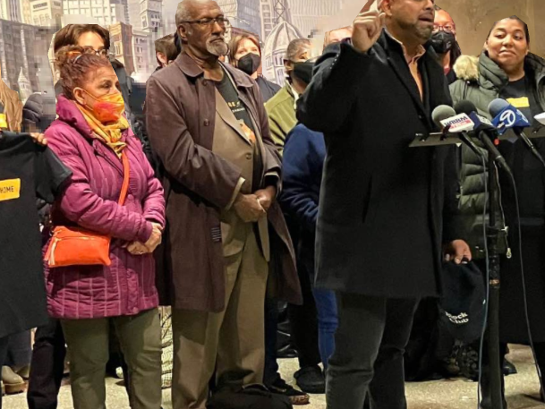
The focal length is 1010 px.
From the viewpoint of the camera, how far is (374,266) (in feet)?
10.4

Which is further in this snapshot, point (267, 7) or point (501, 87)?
point (267, 7)

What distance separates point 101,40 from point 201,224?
3.47 feet

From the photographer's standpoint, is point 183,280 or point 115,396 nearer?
point 183,280

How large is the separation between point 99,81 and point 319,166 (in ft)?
4.10

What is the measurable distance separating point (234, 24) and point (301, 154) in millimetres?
3435

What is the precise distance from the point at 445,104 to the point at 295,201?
55.1 inches

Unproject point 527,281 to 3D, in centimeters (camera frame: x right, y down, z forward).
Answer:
(114, 34, 454)

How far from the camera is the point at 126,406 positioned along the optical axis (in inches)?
188

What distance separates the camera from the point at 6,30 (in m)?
6.87

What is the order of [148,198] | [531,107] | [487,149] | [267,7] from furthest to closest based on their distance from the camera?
[267,7] → [531,107] → [148,198] → [487,149]

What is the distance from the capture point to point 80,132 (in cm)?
369

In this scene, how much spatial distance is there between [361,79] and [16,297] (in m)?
1.34

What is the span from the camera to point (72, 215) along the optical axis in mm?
3581

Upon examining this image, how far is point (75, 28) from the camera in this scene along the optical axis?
4442 millimetres

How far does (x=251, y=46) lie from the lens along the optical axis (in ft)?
19.6

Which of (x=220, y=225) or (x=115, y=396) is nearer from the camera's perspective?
(x=220, y=225)

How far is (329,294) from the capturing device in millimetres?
4741

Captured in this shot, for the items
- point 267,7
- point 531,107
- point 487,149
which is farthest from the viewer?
point 267,7

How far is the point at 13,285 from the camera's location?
11.0ft

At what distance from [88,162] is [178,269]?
0.56 metres

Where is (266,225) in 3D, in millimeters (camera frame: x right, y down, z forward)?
(-25, 87, 4121)

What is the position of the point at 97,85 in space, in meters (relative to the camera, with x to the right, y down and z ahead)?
(-0.64, -0.44, 3.73)
